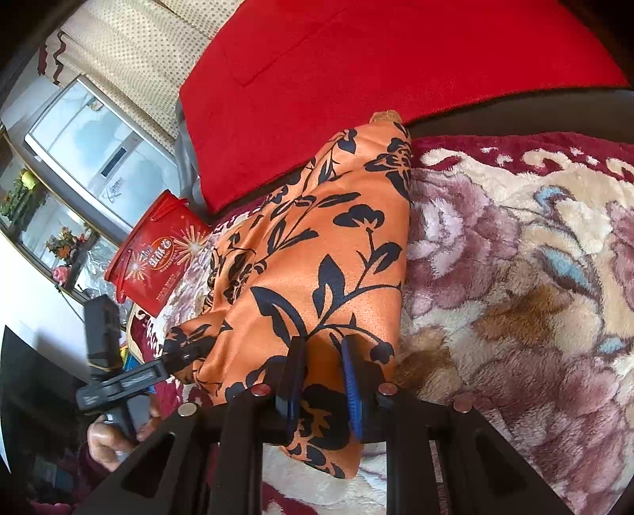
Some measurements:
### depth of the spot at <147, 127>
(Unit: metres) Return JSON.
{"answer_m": 0.828}

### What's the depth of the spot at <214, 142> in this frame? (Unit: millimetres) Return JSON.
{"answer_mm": 596}

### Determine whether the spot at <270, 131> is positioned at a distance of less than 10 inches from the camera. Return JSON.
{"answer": false}

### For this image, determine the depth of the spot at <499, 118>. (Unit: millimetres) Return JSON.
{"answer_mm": 211}

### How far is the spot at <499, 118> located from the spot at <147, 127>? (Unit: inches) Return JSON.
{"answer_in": 54.0}

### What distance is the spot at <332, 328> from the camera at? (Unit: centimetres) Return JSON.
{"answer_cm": 12.3}

